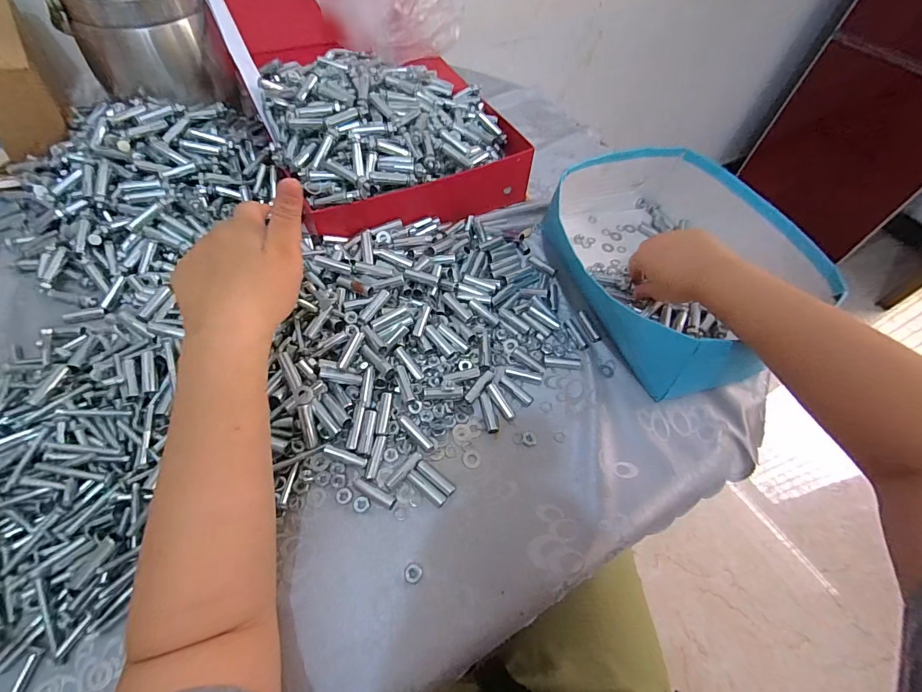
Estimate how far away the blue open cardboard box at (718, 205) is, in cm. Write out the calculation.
Opposite edges: (582, 161), (762, 370)
True span ≈ 32.5 cm
Span in pixels = √((762 − 582)² + (370 − 161)²) = 276 px
Focal length ≈ 410 px
Distance = focal length × true span ÷ span in pixels = 410 × 32.5 ÷ 276 = 48.3 cm
